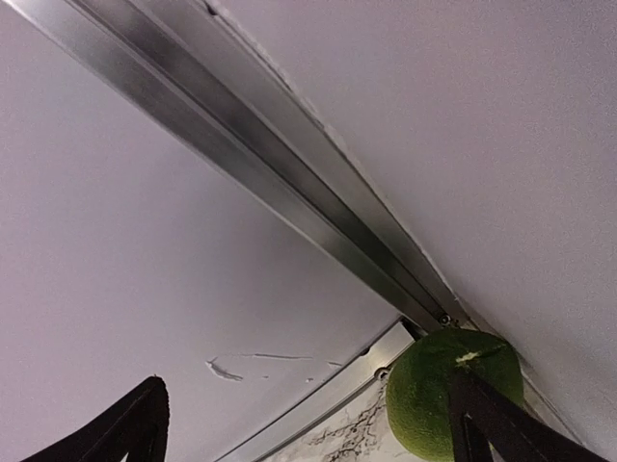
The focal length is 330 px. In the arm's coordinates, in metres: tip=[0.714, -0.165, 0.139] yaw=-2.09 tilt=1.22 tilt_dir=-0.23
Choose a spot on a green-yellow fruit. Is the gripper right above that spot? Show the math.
Green-yellow fruit: at (420, 375)
Where the gripper would land: (396, 410)
Error right in the picture ≈ 0.016 m
Error up in the picture ≈ 0.015 m
Picture right, in the arm's axes = (cos(yaw), sin(yaw)) = (cos(-2.09), sin(-2.09)) = (-0.496, -0.868)
Picture up, in the arm's axes = (-sin(yaw), cos(yaw)) = (0.868, -0.496)
Move = error right × picture right + error up × picture up = 0.016 × (-0.496, -0.868) + 0.015 × (0.868, -0.496) = (0.005, -0.021) m
Goal = tip + move = (0.714, -0.165) + (0.005, -0.021) = (0.719, -0.186) m
Length of the move = √(0.005² + (-0.021)²) = 0.022 m
Lined up (within 0.02 m)? 0.022 ≥ 0.02, so no
